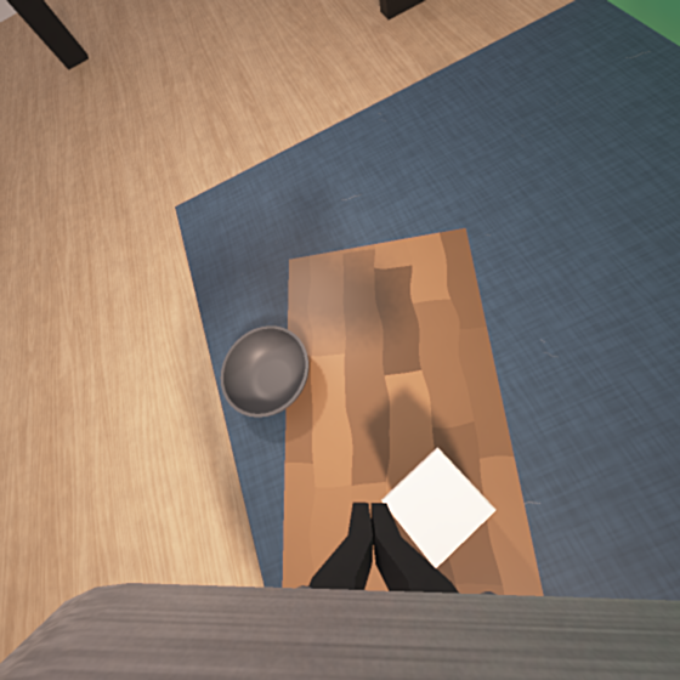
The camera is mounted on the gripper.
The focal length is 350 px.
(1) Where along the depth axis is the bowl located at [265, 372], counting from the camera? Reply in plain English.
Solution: 0.38m from the camera.
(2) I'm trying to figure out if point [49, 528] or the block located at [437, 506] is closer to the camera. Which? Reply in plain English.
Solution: I'd say the block located at [437, 506].
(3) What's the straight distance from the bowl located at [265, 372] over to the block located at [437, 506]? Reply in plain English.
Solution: ~0.22m
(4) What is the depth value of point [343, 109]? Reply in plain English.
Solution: Its depth is about 1.55m.
